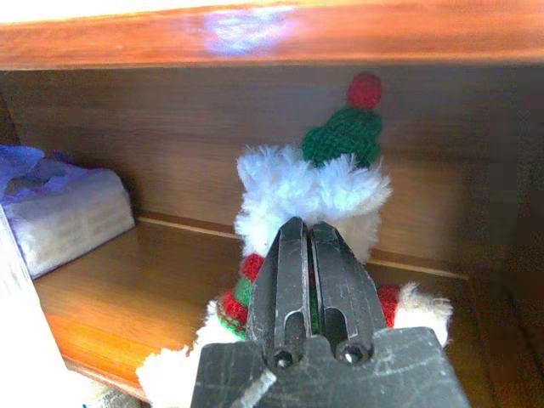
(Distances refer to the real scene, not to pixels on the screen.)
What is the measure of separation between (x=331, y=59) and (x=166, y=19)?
48mm

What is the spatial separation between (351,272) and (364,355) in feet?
0.078

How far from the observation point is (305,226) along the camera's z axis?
0.112m

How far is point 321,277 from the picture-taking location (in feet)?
0.260

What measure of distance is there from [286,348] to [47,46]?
0.120m

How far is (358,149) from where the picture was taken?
0.125 meters

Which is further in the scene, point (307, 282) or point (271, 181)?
point (271, 181)

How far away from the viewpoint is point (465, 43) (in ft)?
0.234

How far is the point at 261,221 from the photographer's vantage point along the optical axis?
0.127m

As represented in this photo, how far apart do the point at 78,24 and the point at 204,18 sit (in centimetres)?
4.4

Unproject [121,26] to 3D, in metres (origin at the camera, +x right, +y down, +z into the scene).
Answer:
(-0.044, -0.052, 0.098)

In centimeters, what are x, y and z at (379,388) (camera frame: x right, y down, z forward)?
(1.8, 3.0, 5.4)

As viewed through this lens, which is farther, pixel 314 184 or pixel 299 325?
pixel 314 184

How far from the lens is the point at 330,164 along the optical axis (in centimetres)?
12.1

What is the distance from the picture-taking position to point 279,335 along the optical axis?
2.66 inches

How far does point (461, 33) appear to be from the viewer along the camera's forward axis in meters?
0.071

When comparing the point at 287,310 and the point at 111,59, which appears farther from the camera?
the point at 111,59
